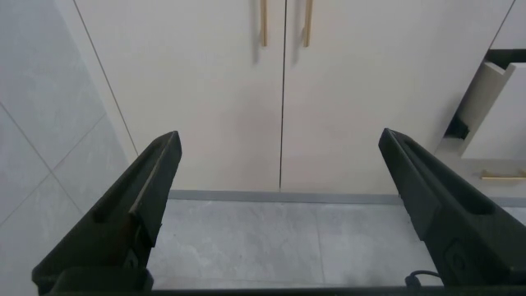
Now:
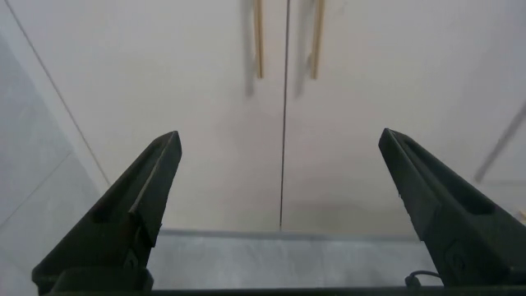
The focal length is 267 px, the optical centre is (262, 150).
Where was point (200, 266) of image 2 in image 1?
[209, 224]
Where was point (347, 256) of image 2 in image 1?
[337, 217]
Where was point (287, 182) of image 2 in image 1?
[285, 140]
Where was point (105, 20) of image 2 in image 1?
out of view
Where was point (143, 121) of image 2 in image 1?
[170, 83]
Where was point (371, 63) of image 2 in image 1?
[348, 34]
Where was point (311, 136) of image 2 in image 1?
[304, 97]
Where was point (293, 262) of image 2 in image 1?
[290, 221]
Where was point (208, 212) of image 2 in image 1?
[218, 169]
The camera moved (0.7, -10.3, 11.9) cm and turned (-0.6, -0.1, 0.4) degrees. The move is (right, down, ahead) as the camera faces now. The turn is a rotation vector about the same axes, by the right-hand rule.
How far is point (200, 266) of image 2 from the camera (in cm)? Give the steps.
Match in image 1: (209, 224)
Lens distortion: small
With the camera's turn undone = (209, 224) rotated by (0.6, 0.1, -0.4) degrees = (210, 221)
Parallax in y = 221 - 266 = -45 px
Pixels from centre = 221 - 150 = 71 px
Depth = (focal length · move down - pixels from centre · move ahead) / parallax = (267 · (-10.3) - 71 · 11.9) / (-45) = (-2750.1 - 844.9) / (-45) = -3595 / (-45) = 79.9 cm
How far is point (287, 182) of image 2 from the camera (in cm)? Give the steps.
Match in image 1: (285, 140)
Lens distortion: small
With the camera's turn undone = (285, 140) rotated by (0.6, 0.1, -0.4) degrees = (285, 137)
Parallax in y = 137 - 182 = -45 px
Pixels from centre = 137 - 150 = -13 px
Depth = (focal length · move down - pixels from centre · move ahead) / parallax = (267 · (-10.3) - (-13) · 11.9) / (-45) = (-2750.1 - (-154.7)) / (-45) = -2595.4 / (-45) = 57.7 cm
